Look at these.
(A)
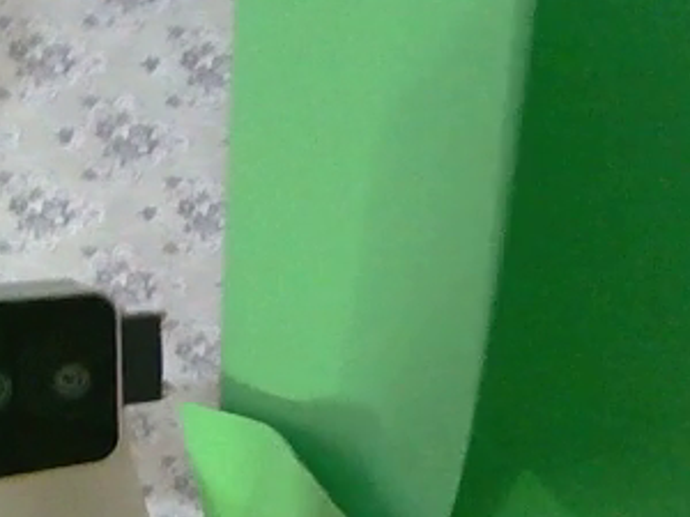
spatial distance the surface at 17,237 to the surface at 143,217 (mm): 97
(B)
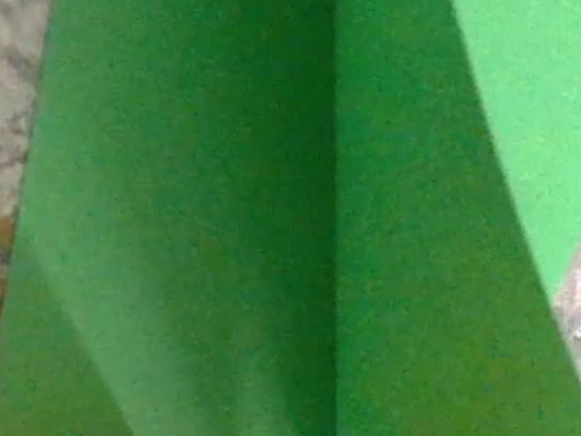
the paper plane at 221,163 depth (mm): 72
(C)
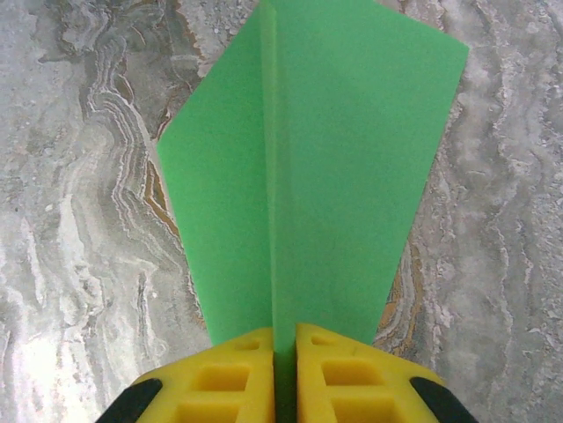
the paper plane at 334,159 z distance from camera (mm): 127
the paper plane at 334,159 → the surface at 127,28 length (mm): 116
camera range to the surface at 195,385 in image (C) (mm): 64
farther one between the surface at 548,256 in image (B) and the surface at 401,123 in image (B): surface at 548,256 in image (B)
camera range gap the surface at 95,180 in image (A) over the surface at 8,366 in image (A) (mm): 480
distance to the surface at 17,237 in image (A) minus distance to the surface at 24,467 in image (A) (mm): 464
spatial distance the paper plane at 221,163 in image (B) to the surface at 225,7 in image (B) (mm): 13
